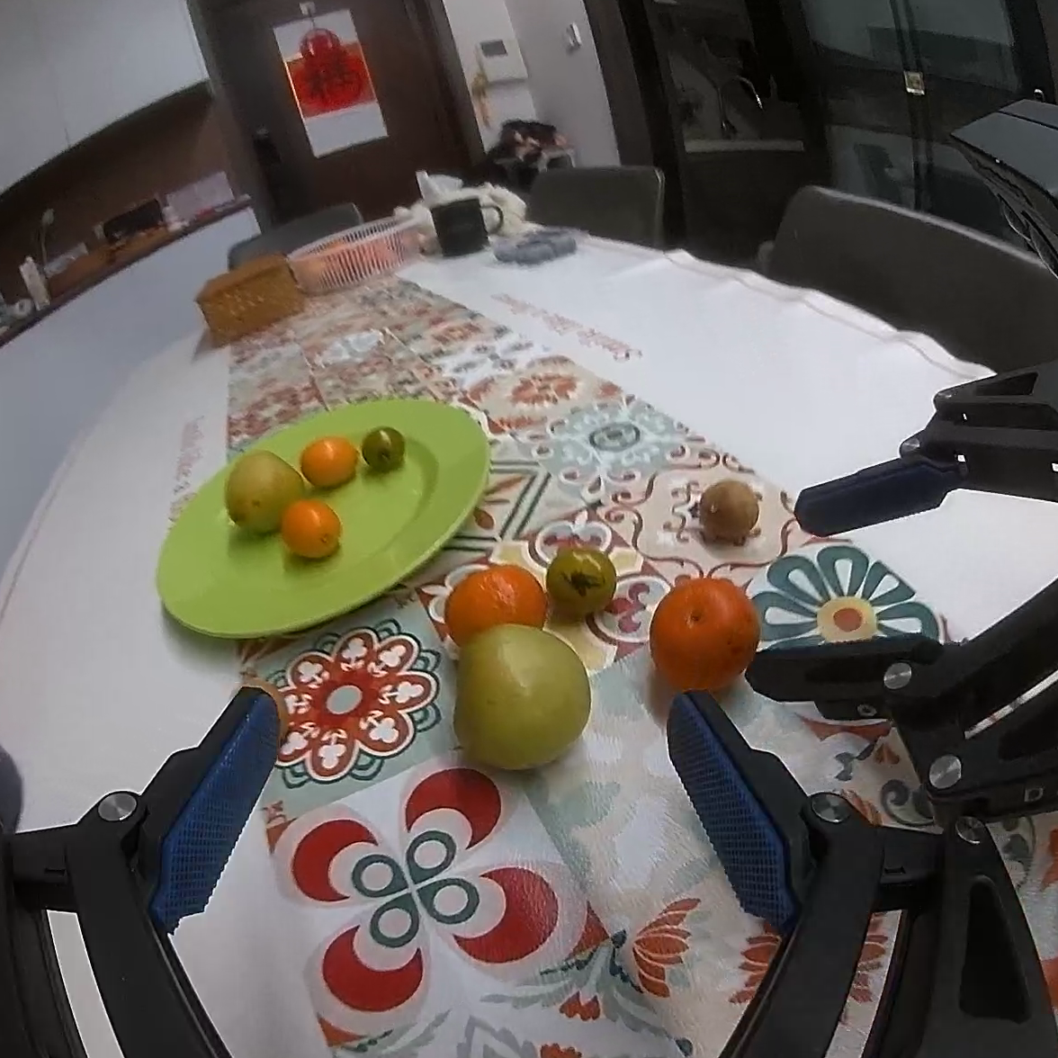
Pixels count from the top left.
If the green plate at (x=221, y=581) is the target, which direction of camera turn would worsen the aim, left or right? Right.
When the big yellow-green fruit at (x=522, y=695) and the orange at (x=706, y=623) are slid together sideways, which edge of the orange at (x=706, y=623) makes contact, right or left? Left.
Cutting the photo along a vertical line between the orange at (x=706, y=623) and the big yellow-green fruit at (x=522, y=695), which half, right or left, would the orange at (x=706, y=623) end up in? Right.
